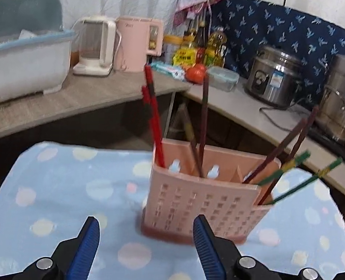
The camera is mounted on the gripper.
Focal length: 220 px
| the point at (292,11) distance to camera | 94.4 cm. |
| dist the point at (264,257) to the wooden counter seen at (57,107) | 57.7 cm. |
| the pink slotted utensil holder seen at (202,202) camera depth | 27.4 cm. |
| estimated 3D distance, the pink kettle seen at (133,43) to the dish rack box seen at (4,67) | 51.8 cm. |
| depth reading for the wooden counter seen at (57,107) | 52.2 cm. |
